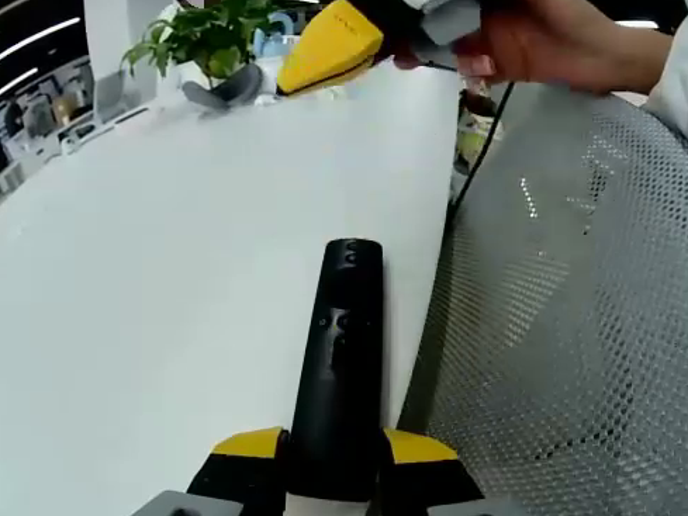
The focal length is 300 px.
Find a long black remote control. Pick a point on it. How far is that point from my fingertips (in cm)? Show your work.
Where the fingertips would meet: at (332, 397), depth ~ 12.4 cm
Long black remote control: at (336, 429), depth ~ 10.1 cm
Forward = object depth - fingertip depth = 10.1 - 12.4 = -2.3 cm
Right of the fingertips ~ 0.2 cm
Down from the fingertips ~ 0.4 cm
Distance = sqrt(forward**2 + right**2 + down**2) = sqrt((-2.3)**2 + 0.2**2 + 0.4**2) = 2.3 cm
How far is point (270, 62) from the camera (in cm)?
49.8
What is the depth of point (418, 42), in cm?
10.4
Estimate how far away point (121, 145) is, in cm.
45.1
